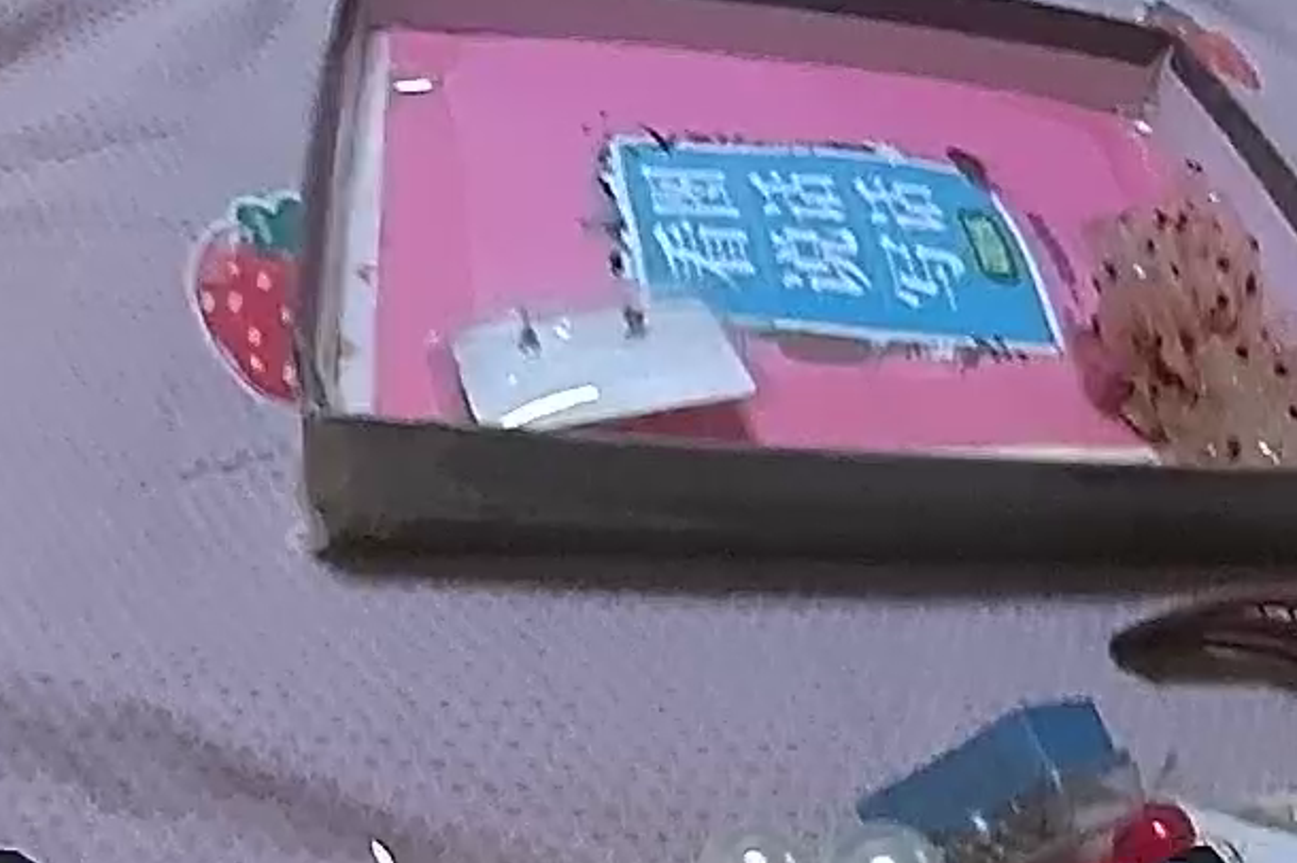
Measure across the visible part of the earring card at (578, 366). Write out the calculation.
Physical size: about 6.6 cm
Opposite edges: (457, 381), (738, 347)
Apparent size = sqrt((738 - 457)^2 + (381 - 347)^2) = 283 px
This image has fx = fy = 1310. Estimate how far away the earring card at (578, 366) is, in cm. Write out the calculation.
Depth = focal length * physical size / apparent size = 1310 * 6.6 / 283 = 30.6 cm
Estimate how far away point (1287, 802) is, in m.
0.241
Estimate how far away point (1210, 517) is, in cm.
29.0
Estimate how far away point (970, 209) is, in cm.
38.3
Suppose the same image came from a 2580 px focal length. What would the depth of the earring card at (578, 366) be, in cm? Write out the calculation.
Depth = focal length * physical size / apparent size = 2580 * 6.6 / 283 = 60.2 cm
